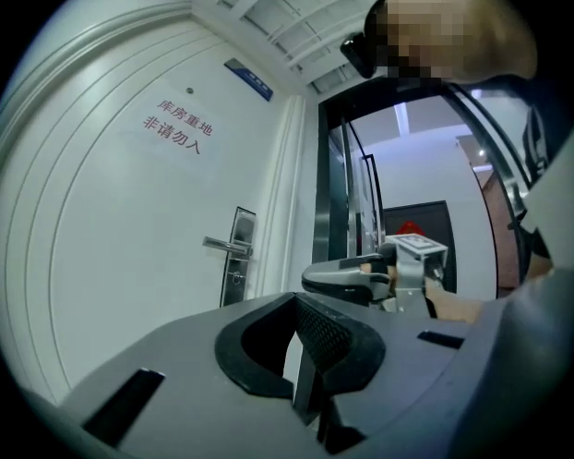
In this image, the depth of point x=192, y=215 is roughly thirty-one centimetres.
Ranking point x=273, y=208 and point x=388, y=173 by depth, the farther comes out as point x=388, y=173.
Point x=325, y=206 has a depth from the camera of sixty-nine centimetres.
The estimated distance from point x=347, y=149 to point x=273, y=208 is sixty-three centimetres.
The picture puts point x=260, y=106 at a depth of fifty-two centimetres.
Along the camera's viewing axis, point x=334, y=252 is sixty-four centimetres out.
